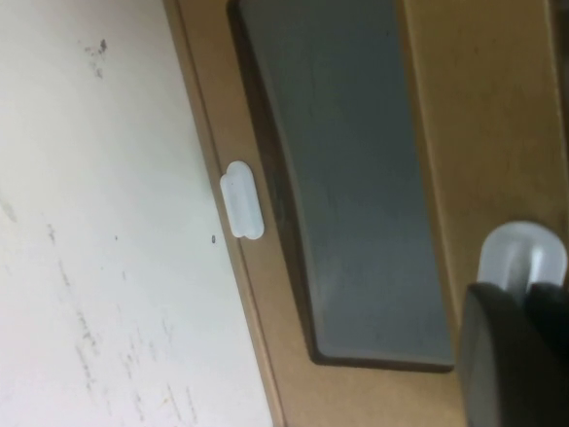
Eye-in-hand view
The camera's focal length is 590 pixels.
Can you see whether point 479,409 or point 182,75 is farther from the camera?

point 182,75

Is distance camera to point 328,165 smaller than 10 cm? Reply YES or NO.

NO

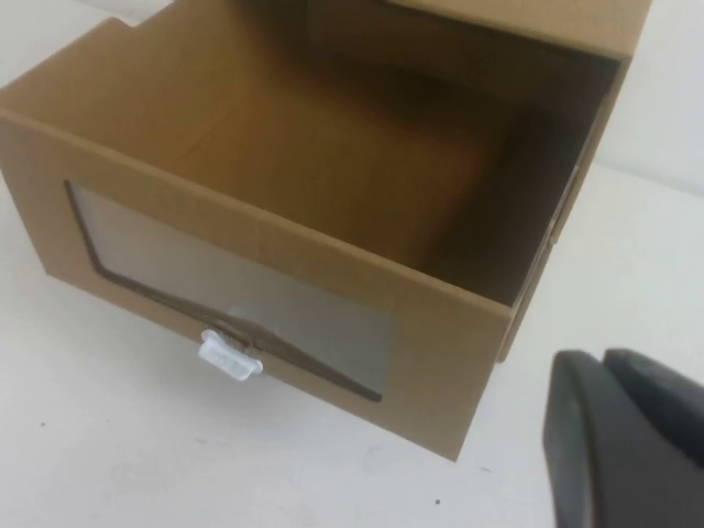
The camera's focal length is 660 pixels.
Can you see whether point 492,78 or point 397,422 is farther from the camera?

point 492,78

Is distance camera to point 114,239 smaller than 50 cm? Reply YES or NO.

YES

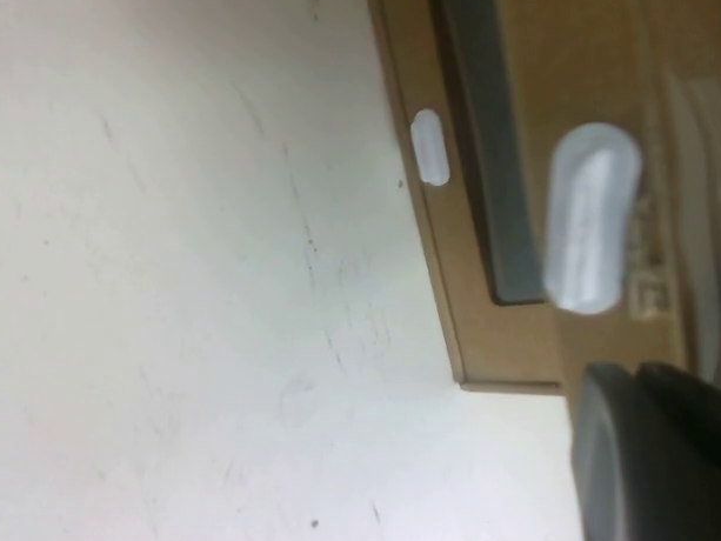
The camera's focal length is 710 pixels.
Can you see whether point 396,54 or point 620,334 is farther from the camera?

point 396,54

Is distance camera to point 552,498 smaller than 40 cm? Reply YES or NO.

NO

